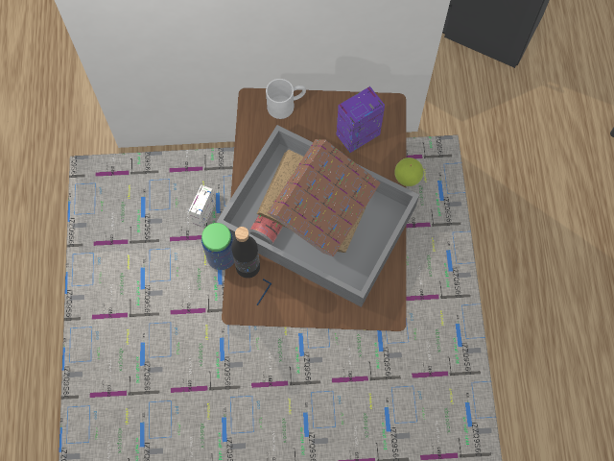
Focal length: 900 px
> Estimate, in the real 3D scene, the distance from the box at x=360, y=119 to the spot at pixel x=281, y=172.
0.24m.
> What depth would a depth sensor at the camera report for the mug at x=281, y=98?
2.39m.
> Need depth of the jar at x=218, y=246 from the camera.
2.09m.
> Say the depth of the box at x=360, y=119.
2.19m.
> Answer this for the image: the spot at pixel x=409, y=119 closer to the camera than the spot at pixel x=435, y=26? True or false?
False.
> quick q: the spot at pixel x=224, y=141 farther from cam than the spot at pixel x=381, y=134? True or false?
True.
